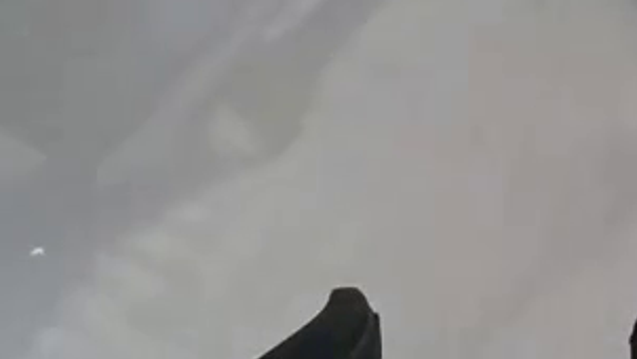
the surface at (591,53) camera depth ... 38.3 cm
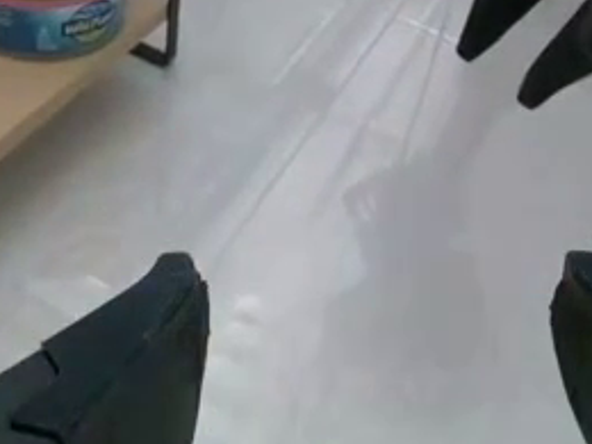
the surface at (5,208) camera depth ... 35.6 cm
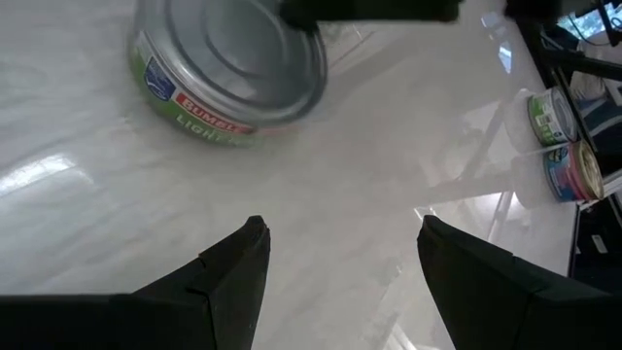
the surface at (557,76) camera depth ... 54.5 cm
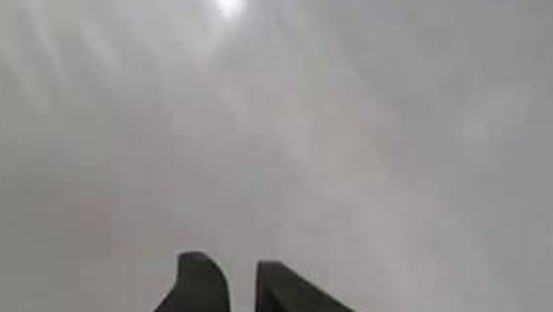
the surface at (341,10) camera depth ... 20.2 cm
